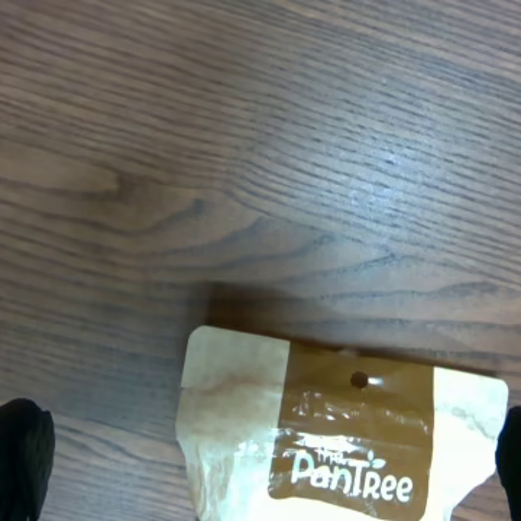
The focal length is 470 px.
Current distance from fingertips to the packet, in centimeters? Tell me briefly.
=> The gap is 11.0 cm.
